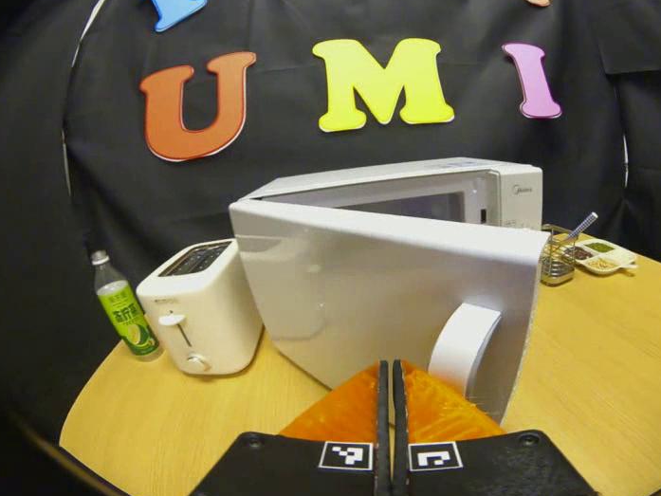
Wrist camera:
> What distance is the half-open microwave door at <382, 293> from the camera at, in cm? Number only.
16.8
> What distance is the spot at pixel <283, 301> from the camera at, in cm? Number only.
28.4
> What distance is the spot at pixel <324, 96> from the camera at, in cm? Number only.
63.5
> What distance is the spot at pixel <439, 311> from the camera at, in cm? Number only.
14.2
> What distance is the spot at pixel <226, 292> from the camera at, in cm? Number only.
36.9
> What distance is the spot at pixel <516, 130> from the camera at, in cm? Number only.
64.9
